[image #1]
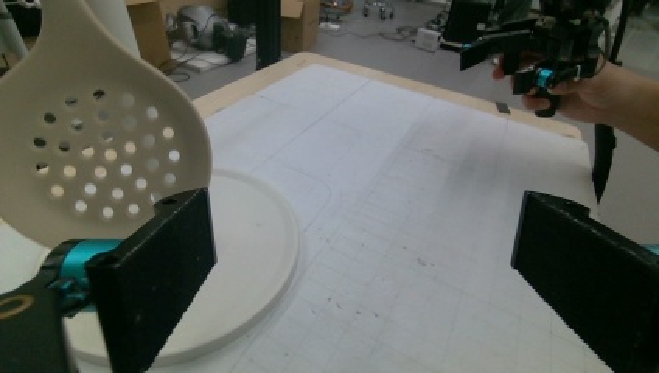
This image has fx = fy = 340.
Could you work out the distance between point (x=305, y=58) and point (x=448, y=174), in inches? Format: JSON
{"answer_in": 18.8}

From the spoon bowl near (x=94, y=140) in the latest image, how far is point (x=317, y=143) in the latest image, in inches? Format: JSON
{"answer_in": 11.9}

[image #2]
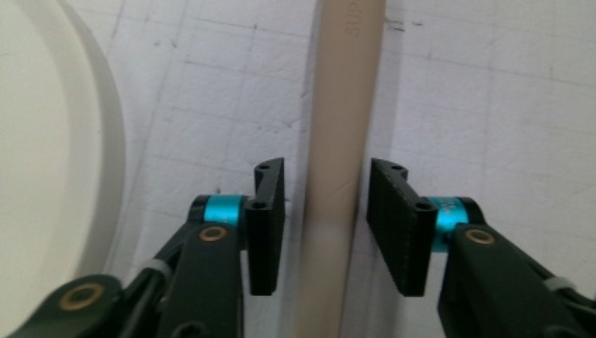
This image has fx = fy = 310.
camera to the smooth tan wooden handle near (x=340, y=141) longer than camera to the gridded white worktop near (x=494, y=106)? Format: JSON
{"answer": false}

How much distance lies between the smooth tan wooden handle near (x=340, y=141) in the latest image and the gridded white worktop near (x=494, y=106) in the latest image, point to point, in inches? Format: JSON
{"answer_in": 2.8}

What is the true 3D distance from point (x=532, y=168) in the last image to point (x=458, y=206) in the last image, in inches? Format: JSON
{"answer_in": 2.5}

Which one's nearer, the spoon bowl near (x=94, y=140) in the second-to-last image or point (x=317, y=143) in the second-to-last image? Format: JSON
{"answer": "spoon bowl near (x=94, y=140) in the second-to-last image"}

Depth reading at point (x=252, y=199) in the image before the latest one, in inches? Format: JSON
{"answer_in": 13.5}

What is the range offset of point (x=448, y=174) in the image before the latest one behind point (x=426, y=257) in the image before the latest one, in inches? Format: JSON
{"answer_in": 4.2}

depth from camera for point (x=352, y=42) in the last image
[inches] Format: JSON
{"answer_in": 3.6}

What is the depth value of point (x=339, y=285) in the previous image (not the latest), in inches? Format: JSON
{"answer_in": 11.3}

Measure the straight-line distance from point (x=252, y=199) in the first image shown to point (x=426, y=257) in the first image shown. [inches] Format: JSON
{"answer_in": 7.1}

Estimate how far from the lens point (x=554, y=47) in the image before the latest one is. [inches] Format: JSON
{"answer_in": 13.5}

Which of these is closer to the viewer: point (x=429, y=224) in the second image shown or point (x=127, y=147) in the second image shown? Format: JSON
{"answer": "point (x=429, y=224) in the second image shown"}

